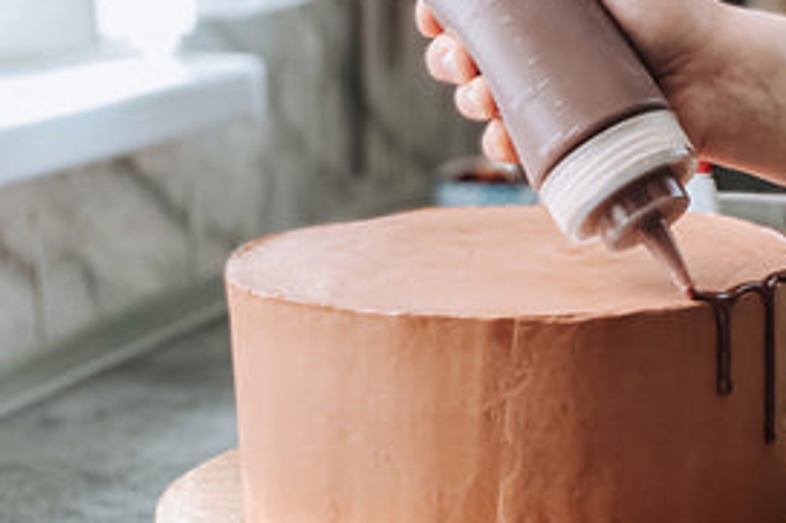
The width across the bottle nozzle at x=648, y=221 works out to 3.4 cm.
The cake at x=515, y=400 sits 87.5 cm from the camera.
